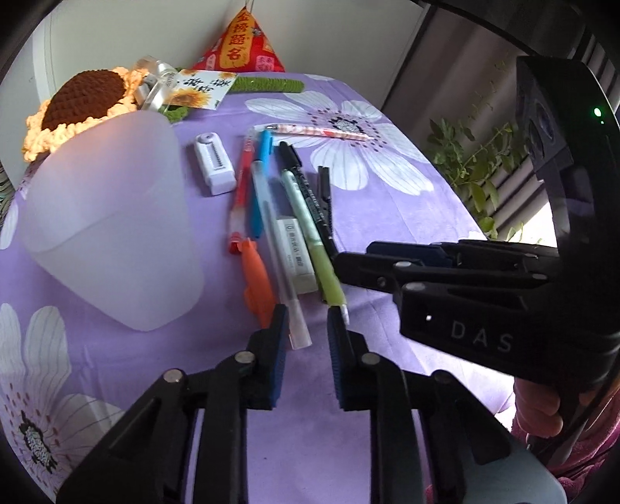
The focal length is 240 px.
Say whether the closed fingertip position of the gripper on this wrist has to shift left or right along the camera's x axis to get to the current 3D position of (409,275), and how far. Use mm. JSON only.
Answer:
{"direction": "right", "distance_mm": 39}

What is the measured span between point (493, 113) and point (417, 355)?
0.716 metres

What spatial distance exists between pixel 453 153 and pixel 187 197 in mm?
542

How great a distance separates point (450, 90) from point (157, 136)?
2.768 ft

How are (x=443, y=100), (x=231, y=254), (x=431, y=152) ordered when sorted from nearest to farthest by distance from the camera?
1. (x=231, y=254)
2. (x=431, y=152)
3. (x=443, y=100)

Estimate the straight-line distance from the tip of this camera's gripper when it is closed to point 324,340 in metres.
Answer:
0.022

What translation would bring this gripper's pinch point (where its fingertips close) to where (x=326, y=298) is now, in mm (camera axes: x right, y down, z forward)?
(10, -7, 15)

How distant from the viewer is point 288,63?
503 millimetres

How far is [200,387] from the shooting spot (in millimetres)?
67

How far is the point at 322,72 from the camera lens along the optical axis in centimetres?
56.5

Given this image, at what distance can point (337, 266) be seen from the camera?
0.131 meters

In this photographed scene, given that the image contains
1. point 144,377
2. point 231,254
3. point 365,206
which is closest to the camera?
point 144,377

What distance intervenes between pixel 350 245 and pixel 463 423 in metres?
0.149

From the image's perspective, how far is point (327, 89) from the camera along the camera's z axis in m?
0.354

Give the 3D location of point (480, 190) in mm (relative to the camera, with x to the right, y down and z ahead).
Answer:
(450, -166, 503)

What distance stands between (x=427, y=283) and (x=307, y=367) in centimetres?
8.9

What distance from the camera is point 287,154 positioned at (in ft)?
0.693

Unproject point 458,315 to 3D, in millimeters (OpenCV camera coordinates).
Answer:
(40, 17, 54)

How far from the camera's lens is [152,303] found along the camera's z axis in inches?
3.69

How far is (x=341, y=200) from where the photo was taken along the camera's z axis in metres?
0.206

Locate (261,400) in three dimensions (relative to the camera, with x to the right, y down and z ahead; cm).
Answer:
(-1.6, 4.8, 6.6)

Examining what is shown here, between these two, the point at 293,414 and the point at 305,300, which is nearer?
the point at 293,414

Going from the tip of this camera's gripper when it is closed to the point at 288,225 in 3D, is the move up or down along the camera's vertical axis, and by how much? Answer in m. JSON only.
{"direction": "up", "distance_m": 0.054}

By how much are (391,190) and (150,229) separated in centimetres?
22.6

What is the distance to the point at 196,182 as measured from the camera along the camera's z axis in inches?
6.96

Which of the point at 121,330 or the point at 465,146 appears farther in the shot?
the point at 465,146

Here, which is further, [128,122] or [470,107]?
[470,107]
